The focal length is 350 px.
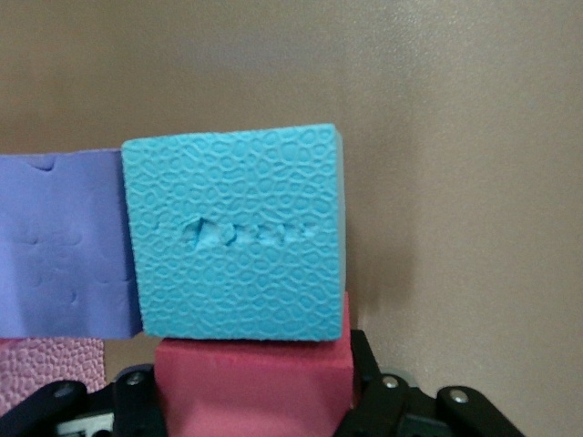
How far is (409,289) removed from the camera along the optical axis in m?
0.15

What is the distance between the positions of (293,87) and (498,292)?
0.12 m

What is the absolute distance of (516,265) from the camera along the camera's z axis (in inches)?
5.60

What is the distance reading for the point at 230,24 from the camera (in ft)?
0.48

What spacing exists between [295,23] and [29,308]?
0.14 m

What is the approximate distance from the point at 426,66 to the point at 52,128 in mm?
168

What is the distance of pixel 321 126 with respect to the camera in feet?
0.29

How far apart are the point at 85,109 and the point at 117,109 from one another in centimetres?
1.7

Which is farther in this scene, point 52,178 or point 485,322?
point 485,322

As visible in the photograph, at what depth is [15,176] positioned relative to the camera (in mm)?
106

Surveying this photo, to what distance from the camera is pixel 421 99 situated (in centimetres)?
13.9

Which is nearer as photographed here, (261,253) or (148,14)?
(261,253)

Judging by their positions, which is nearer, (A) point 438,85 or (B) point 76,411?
(B) point 76,411

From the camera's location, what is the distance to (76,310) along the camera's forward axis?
109 mm

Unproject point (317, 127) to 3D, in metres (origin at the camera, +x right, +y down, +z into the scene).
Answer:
(0.006, -0.024, 0.088)

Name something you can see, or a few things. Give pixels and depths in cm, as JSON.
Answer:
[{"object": "red block", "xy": [256, 383], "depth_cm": 10.4}, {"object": "light blue block", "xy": [235, 242], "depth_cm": 9.6}, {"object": "purple block", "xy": [58, 242], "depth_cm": 10.7}, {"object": "pink block", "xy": [50, 360], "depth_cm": 14.7}]

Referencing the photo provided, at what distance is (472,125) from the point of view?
137mm

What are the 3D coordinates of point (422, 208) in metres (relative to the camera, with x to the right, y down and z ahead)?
(0.052, -0.006, 0.145)
